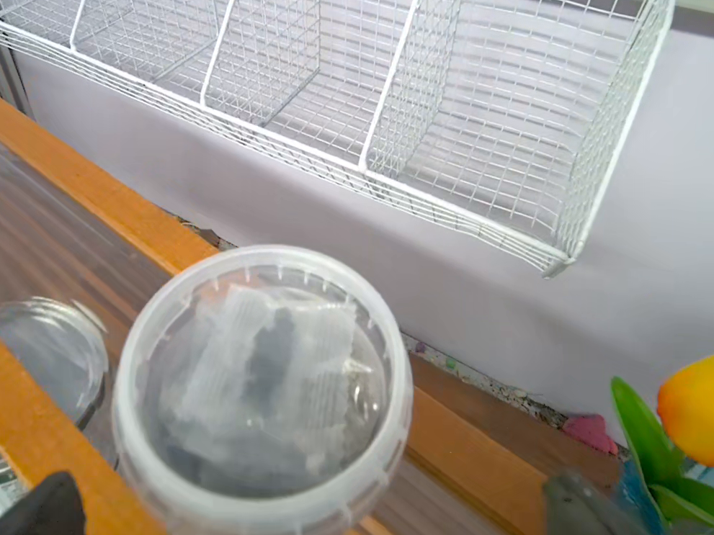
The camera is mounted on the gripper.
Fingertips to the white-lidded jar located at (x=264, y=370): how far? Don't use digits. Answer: Three centimetres.
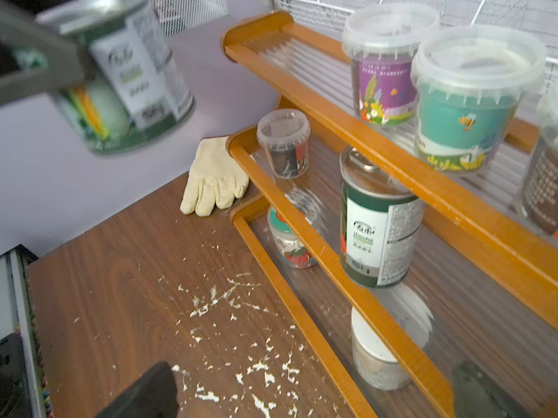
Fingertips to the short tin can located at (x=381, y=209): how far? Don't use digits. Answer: Fifteen centimetres.
